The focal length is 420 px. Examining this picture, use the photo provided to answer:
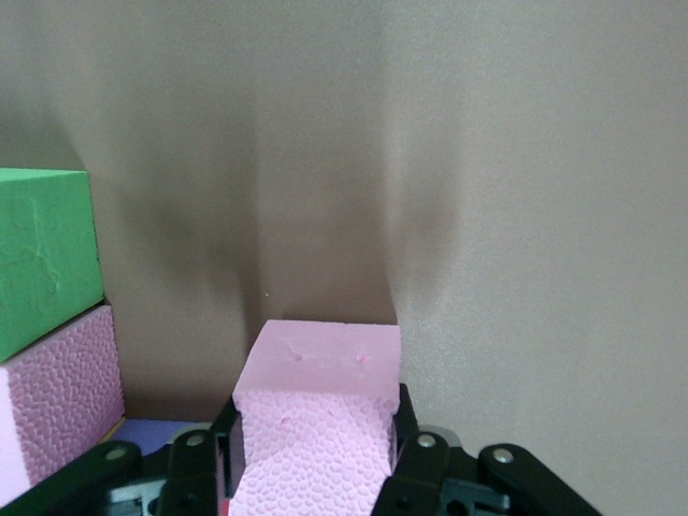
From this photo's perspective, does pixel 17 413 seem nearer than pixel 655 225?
Yes

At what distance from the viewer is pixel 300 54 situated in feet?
0.531

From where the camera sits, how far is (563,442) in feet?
0.662

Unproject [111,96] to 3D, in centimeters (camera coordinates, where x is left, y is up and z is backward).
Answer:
(9.7, 6.8, -17.0)

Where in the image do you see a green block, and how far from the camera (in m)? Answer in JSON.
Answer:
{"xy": [39, 259], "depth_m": 0.155}

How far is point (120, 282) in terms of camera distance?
0.192 meters

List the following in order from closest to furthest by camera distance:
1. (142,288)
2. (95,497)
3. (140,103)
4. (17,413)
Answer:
(95,497), (17,413), (140,103), (142,288)

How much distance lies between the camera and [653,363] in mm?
188

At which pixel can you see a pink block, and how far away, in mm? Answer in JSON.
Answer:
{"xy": [323, 399], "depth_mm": 134}

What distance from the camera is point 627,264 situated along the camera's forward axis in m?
0.177

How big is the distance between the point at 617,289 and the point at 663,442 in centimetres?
8.4

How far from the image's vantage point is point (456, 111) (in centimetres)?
16.5

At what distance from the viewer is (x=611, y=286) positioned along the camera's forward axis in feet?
0.590

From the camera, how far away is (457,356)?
0.193 metres

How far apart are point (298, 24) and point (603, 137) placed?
128 millimetres

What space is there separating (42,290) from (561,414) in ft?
0.756

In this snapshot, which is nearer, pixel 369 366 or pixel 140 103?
pixel 369 366

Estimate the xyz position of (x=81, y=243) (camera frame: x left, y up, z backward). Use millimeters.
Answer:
(114, 8, -177)

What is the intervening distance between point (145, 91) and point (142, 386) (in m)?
0.138
